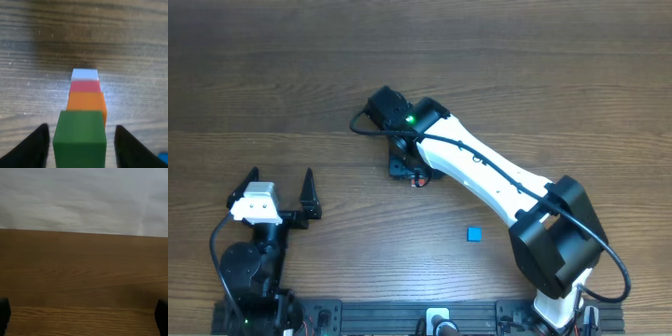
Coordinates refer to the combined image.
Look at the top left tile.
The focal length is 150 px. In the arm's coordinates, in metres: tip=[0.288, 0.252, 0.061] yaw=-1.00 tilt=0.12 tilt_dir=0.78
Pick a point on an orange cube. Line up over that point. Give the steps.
Orange cube: pixel (88, 101)
Spot straight below the gripper: (81, 132)
Error right in the picture ≈ 0.004 m
Error up in the picture ≈ 0.014 m
Picture right, in the arm's axes = (cos(yaw), sin(yaw)) = (cos(-1.00), sin(-1.00)) = (0.540, -0.841)
Picture up, in the arm's axes = (-sin(yaw), cos(yaw)) = (0.841, 0.540)
Move = error right × picture right + error up × picture up = 0.004 × (0.540, -0.841) + 0.014 × (0.841, 0.540) = (0.014, 0.004) m
Target = tip + move = (0.288, 0.252) + (0.014, 0.004) = (0.302, 0.256) m
Length of the move = √(0.014² + 0.004²) = 0.015 m
Already lined up (within 0.02 m)? 0.015 < 0.02, so yes
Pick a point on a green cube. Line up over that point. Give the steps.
Green cube: pixel (79, 136)
Spot straight below the gripper: (81, 132)
Error right in the picture ≈ 0.000 m
Error up in the picture ≈ 0.012 m, after correcting for the viewing angle (in raw pixels, the point is below the landing spot)
Picture right, in the arm's axes = (cos(yaw), sin(yaw)) = (cos(-1.00), sin(-1.00)) = (0.540, -0.841)
Picture up, in the arm's axes = (-sin(yaw), cos(yaw)) = (0.841, 0.540)
Move = error right × picture right + error up × picture up = 0.000 × (0.540, -0.841) + 0.012 × (0.841, 0.540) = (0.010, 0.006) m
Target = tip + move = (0.288, 0.252) + (0.010, 0.006) = (0.298, 0.258) m
Length of the move = √(0.010² + 0.006²) = 0.012 m
Already lined up (within 0.02 m)? 0.012 < 0.02, so yes
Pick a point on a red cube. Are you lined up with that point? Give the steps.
Red cube: pixel (85, 86)
Spot straight below the gripper: (81, 132)
Error right in the picture ≈ 0.001 m
Error up in the picture ≈ 0.017 m
Picture right, in the arm's axes = (cos(yaw), sin(yaw)) = (cos(-1.00), sin(-1.00)) = (0.540, -0.841)
Picture up, in the arm's axes = (-sin(yaw), cos(yaw)) = (0.841, 0.540)
Move = error right × picture right + error up × picture up = 0.001 × (0.540, -0.841) + 0.017 × (0.841, 0.540) = (0.015, 0.008) m
Target = tip + move = (0.288, 0.252) + (0.015, 0.008) = (0.303, 0.260) m
Length of the move = √(0.015² + 0.008²) = 0.017 m
Lined up (within 0.02 m)? 0.017 < 0.02, so yes
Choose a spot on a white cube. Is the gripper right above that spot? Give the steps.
White cube: pixel (85, 73)
Spot straight below the gripper: (81, 132)
Error right in the picture ≈ 0.001 m
Error up in the picture ≈ 0.020 m
Picture right, in the arm's axes = (cos(yaw), sin(yaw)) = (cos(-1.00), sin(-1.00)) = (0.540, -0.841)
Picture up, in the arm's axes = (-sin(yaw), cos(yaw)) = (0.841, 0.540)
Move = error right × picture right + error up × picture up = 0.001 × (0.540, -0.841) + 0.020 × (0.841, 0.540) = (0.017, 0.010) m
Target = tip + move = (0.288, 0.252) + (0.017, 0.010) = (0.305, 0.262) m
Length of the move = √(0.017² + 0.010²) = 0.01972 m
Lined up (within 0.02 m)? 0.01972 < 0.02, so yes
